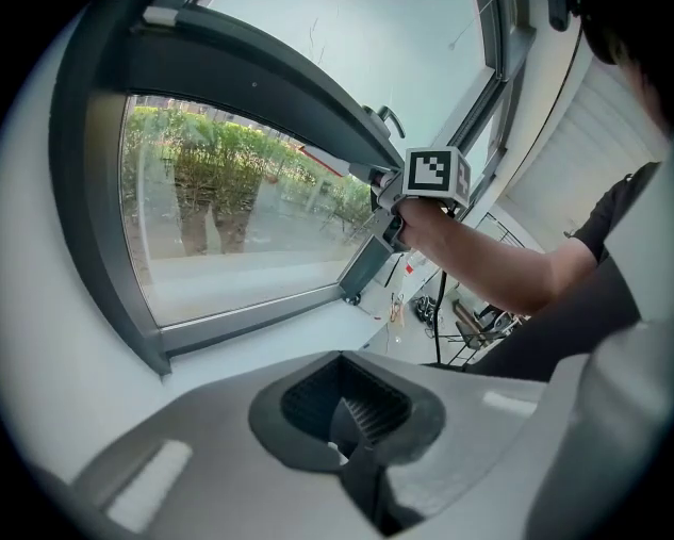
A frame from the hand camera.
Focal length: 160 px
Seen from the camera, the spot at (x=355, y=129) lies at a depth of 25 cm.
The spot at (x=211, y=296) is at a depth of 43 cm.
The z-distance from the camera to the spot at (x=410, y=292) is 154 cm.
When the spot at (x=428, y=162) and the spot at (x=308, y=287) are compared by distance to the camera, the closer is the spot at (x=428, y=162).
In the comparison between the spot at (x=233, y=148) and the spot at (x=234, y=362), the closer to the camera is the spot at (x=233, y=148).
